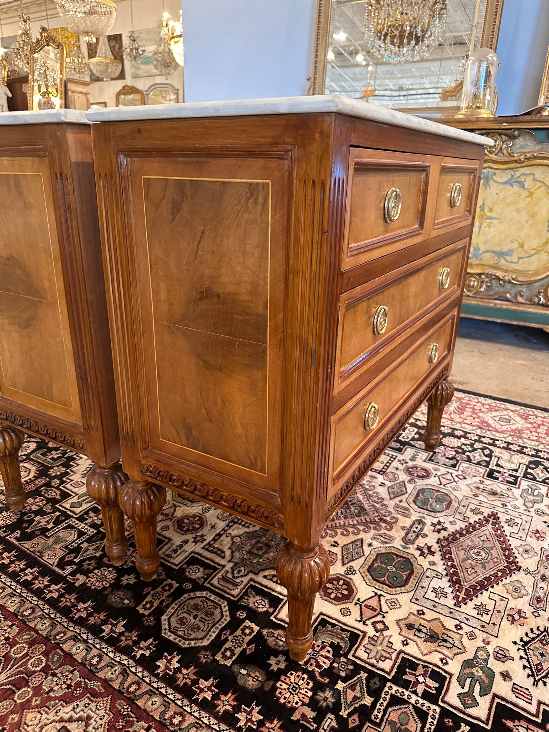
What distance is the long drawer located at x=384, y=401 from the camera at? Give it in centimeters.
The range from the camera to the long drawer located at x=384, y=401 is 146.5 cm.
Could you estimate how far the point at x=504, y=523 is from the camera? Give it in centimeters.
The point at x=504, y=523 is at a depth of 177.4 cm.
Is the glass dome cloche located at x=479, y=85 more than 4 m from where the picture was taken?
No.
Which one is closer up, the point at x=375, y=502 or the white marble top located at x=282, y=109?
Of the point at x=375, y=502 and the white marble top located at x=282, y=109, the camera is closer to the white marble top located at x=282, y=109.
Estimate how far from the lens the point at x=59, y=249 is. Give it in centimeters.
From the lens, the point at x=59, y=249 is about 133.1 cm away.
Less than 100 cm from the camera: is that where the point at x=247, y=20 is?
No.
